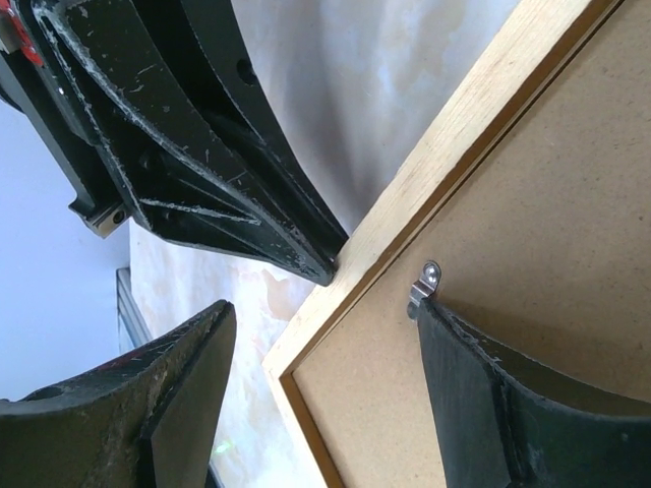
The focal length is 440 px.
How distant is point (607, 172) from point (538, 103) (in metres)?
0.025

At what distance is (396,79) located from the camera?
6.24 inches

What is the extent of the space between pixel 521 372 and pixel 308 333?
12.3 cm

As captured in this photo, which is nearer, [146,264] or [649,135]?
[649,135]

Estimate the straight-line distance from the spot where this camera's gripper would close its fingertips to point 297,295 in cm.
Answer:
9.2

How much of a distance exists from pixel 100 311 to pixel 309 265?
0.591 metres

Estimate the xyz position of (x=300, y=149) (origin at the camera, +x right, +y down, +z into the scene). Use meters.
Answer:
(-0.012, -0.046, 0.215)

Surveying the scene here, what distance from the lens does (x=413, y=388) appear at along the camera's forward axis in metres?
0.163

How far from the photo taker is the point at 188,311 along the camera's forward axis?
0.401 metres

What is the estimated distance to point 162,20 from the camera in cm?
14.3

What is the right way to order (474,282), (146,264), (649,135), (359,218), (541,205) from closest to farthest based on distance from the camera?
(649,135), (541,205), (474,282), (359,218), (146,264)

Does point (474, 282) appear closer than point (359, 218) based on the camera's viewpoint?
Yes

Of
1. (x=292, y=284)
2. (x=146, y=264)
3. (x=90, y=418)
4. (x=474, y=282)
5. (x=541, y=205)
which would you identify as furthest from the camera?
(x=146, y=264)

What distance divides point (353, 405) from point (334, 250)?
2.89 inches

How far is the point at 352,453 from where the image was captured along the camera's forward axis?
0.661 ft

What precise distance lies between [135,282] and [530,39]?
1.812 feet

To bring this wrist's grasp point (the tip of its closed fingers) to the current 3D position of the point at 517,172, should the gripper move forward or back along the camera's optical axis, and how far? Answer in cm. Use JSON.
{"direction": "back", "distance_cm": 3.2}

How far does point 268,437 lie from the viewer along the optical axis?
0.986 feet

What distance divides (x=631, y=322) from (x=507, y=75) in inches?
2.58

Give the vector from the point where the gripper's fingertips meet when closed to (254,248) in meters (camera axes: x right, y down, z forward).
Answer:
(-0.029, -0.020, 0.029)

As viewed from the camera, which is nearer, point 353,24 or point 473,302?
point 473,302

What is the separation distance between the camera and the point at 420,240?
0.149 meters

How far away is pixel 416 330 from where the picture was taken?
6.18 inches

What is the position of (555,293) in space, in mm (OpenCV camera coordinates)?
(61, 13, 114)

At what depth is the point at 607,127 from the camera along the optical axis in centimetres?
9.8

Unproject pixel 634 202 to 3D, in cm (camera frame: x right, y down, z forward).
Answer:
(7.0, -0.9, 9.6)

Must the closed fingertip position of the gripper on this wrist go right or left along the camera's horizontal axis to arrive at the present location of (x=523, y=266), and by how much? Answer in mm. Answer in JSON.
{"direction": "right", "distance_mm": 54}
